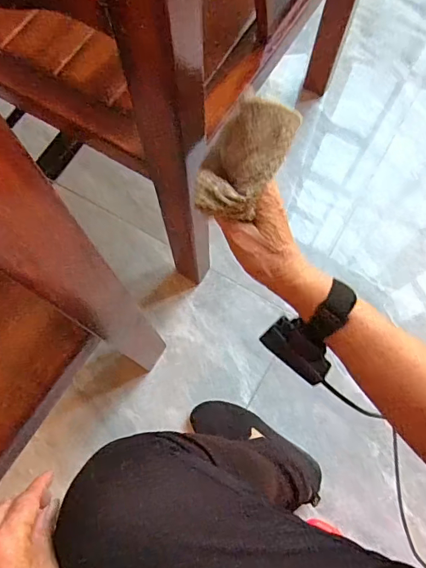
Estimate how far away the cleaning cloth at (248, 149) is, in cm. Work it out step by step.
Endpoints: (273, 100), (216, 216)
True size ≈ 11.3 cm
Size in pixels = √((273 − 216)² + (216 − 100)²) = 129 px
Focal length ≈ 440 px
Distance from the camera = focal length × true size ÷ size in pixels = 440 × 11.3 ÷ 129 = 38.5 cm
